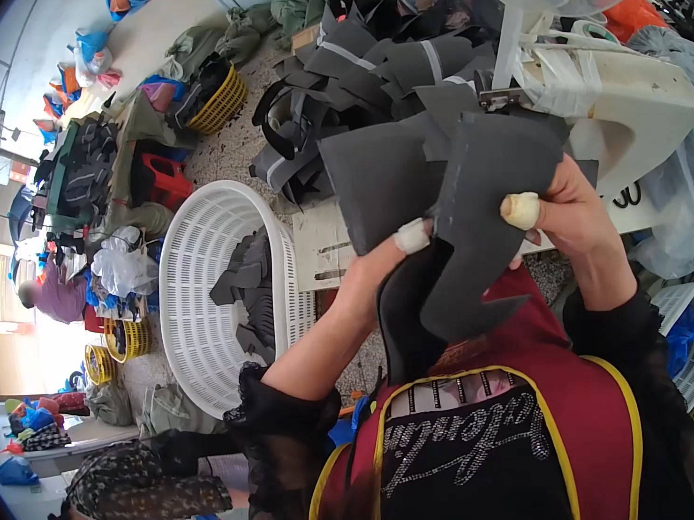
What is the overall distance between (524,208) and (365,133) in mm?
126

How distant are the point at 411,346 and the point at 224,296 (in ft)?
2.511

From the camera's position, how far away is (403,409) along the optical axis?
0.712ft

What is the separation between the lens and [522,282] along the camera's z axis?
0.533 metres

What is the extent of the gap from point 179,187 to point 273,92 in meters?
1.647

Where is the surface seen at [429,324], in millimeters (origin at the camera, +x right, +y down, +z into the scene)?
(62, 49, 208)

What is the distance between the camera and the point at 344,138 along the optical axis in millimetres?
201

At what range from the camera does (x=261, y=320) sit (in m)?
0.856

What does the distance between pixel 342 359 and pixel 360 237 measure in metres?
0.132

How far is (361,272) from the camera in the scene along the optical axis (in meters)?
0.210

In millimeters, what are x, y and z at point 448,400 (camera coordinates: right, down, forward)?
(82, 117, 208)

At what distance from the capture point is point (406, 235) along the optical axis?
201 mm

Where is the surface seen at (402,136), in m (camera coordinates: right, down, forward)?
(0.040, -0.094, 0.201)

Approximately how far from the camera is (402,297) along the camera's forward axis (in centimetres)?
21.2

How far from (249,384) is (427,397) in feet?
0.695

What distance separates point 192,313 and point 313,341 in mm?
689

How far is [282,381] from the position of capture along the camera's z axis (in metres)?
0.285

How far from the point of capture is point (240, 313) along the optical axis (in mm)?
916
